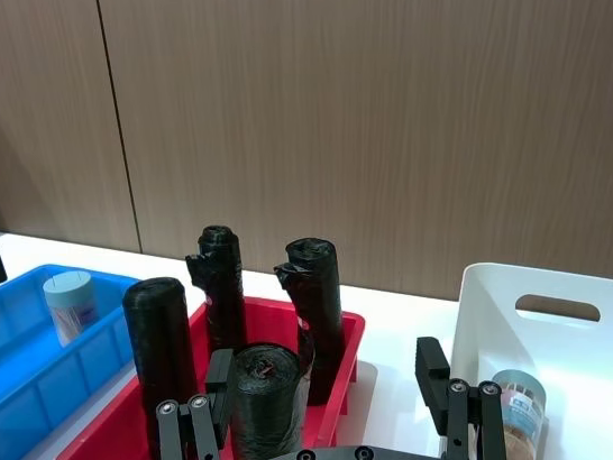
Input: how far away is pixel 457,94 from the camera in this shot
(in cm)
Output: Around 51.4 centimetres.
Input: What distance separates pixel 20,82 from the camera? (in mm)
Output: About 710 millimetres.
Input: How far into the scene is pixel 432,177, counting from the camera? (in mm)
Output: 561 millimetres, roughly.
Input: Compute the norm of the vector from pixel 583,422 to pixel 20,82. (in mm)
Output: My estimate is 886 millimetres.
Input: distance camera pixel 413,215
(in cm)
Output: Estimated at 58.9 centimetres.
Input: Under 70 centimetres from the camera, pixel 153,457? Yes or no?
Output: Yes.
